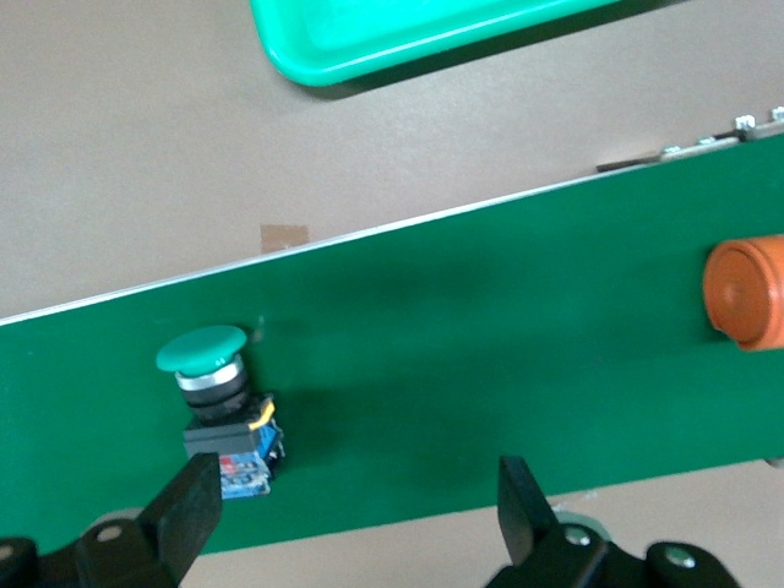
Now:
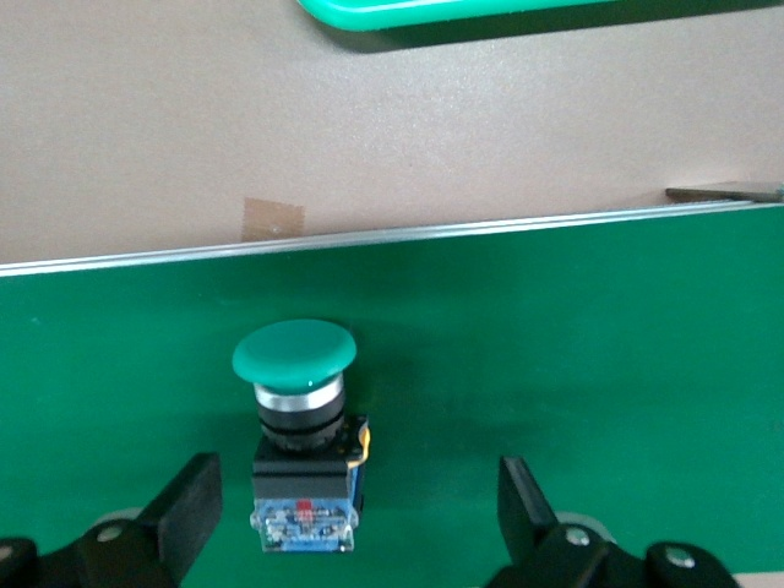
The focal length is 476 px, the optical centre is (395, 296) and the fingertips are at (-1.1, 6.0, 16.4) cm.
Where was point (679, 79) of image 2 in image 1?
[588, 77]
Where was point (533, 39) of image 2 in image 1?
[465, 67]
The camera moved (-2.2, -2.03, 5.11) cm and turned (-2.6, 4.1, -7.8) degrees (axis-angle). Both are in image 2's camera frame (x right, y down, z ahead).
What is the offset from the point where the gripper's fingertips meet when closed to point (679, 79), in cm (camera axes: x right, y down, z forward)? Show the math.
Same point in image 1: (588, 77)
Lens distortion: small
With the camera's turn undone = (588, 77) rotated by (2.6, -4.1, 7.8) degrees = (582, 83)
Parallax in x = 582 - 679 = -97 px
Pixels from centre = 582 - 395 = 187 px
Depth = (focal length * move right - pixels from centre * move ahead) / parallax = (476 * (-2.2) - 187 * 5.11) / (-97) = (-1047.2 - 955.57) / (-97) = -2002.77 / (-97) = 20.6 cm
Right of the camera: about 12.4 cm
Down from the camera: about -9.6 cm
From the fingertips = (right, down, depth) - fingertips = (12.4, -9.6, 20.6) - (-1.1, 6.0, 16.4) = (13.5, -15.6, 4.2) cm
Would the fingertips close on that exact spot? no
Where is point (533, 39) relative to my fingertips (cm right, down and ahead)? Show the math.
Same point in image 1: (465, 67)
Lens distortion: small
With the camera's turn undone = (465, 67) rotated by (2.6, -4.1, 7.8) degrees = (464, 52)
Parallax in x = 464 - 533 = -69 px
Pixels from centre = 464 - 395 = 69 px
Depth = (focal length * move right - pixels from centre * move ahead) / parallax = (476 * (-2.2) - 69 * 5.11) / (-69) = (-1047.2 - 352.59) / (-69) = -1399.79 / (-69) = 20.3 cm
Right of the camera: about 6.0 cm
Down from the camera: about -11.1 cm
From the fingertips = (right, down, depth) - fingertips = (6.0, -11.1, 20.3) - (-1.1, 6.0, 16.4) = (7.1, -17.1, 3.9) cm
Would the fingertips close on that exact spot? no
